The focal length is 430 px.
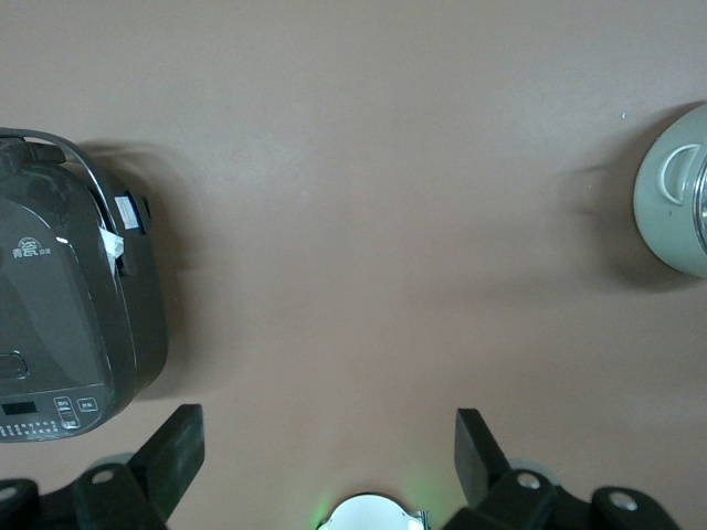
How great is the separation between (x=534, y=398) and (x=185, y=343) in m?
0.57

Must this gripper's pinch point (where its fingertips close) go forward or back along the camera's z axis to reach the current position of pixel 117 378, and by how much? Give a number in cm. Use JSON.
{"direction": "forward", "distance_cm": 36.4}

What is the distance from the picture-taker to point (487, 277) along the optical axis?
2.161 ft

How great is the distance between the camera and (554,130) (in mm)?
621

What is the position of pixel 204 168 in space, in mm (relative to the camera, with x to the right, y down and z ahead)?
(-227, -151, 636)

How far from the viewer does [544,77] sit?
60.9 cm

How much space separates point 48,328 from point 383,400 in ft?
1.55

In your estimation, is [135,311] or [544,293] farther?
[544,293]

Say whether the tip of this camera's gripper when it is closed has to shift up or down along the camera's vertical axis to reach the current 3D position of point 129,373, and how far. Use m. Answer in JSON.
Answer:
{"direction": "down", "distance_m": 0.071}

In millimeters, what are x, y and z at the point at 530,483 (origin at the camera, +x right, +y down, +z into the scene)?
(42, 52, 103)

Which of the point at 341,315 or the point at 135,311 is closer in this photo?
the point at 135,311

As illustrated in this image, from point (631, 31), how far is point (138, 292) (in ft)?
2.53

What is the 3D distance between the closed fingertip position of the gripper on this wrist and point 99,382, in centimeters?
46.9

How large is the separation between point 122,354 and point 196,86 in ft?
1.27

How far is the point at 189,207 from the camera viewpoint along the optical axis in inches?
25.45

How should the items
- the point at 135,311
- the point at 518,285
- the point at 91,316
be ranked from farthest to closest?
the point at 518,285 → the point at 135,311 → the point at 91,316

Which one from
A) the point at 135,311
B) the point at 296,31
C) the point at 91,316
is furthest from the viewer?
the point at 296,31

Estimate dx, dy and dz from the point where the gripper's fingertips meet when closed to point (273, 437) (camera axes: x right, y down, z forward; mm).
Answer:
(-128, 217, 545)

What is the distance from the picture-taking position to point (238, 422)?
70.5 cm

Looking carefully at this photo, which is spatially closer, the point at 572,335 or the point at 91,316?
the point at 91,316

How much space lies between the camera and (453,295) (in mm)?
664

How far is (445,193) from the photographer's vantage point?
0.64 m

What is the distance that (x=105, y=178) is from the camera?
525 mm

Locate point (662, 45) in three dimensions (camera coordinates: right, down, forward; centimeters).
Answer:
(43.1, -31.6, 60.0)

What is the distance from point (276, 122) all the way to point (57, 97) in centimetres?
32.2

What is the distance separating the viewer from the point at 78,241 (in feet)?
1.60

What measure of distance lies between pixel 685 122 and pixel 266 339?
2.209 feet
